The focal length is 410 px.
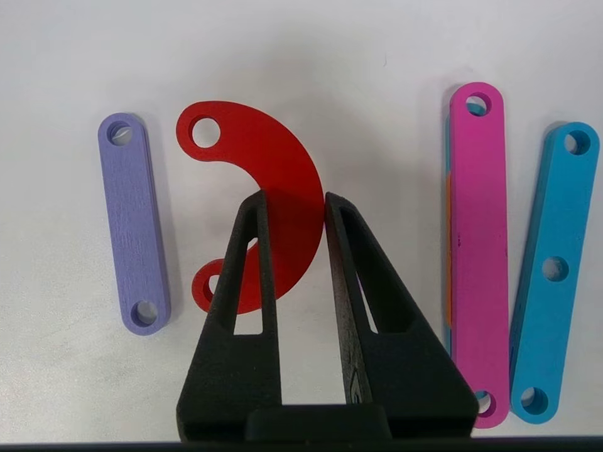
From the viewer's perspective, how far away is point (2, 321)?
0.154 m

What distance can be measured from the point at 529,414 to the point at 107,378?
163 mm

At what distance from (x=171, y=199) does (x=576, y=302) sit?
0.552 feet

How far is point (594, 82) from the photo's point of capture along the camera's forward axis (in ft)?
0.588

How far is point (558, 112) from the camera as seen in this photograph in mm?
177

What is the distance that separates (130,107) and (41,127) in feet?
0.128

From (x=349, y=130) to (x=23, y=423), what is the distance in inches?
6.97

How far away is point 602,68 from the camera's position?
18.0 centimetres

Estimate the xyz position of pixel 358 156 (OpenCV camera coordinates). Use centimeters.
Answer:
(2.3, -2.9, 17.0)

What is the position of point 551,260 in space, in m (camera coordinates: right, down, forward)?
(0.098, 0.014, 0.169)

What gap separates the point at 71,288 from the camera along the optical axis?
0.516ft

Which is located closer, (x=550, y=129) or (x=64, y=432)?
(x=64, y=432)

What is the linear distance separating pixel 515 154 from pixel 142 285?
0.160 meters

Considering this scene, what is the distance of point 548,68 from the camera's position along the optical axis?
7.02 inches

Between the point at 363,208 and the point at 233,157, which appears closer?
the point at 233,157

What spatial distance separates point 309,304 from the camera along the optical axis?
0.163 meters

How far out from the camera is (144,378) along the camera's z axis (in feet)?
0.513

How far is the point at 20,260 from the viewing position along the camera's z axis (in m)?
0.157

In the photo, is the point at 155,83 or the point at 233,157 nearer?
the point at 233,157

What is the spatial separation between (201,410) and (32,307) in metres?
0.130

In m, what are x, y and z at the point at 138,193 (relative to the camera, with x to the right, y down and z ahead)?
(-0.065, -0.013, 0.156)
